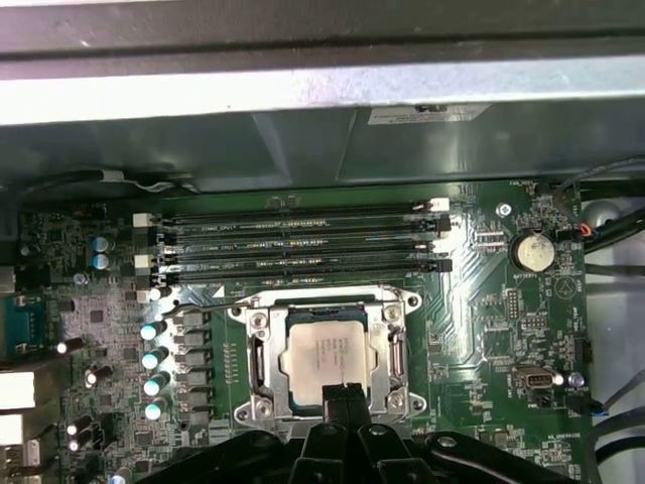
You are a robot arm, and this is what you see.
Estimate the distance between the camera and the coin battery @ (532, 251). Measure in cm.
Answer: Approximately 21 centimetres
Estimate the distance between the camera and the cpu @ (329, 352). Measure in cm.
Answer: Approximately 21 centimetres
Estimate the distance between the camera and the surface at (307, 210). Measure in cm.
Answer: Approximately 21 centimetres
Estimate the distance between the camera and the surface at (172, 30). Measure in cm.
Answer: Approximately 6 centimetres
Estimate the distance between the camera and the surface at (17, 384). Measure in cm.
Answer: Approximately 18 centimetres
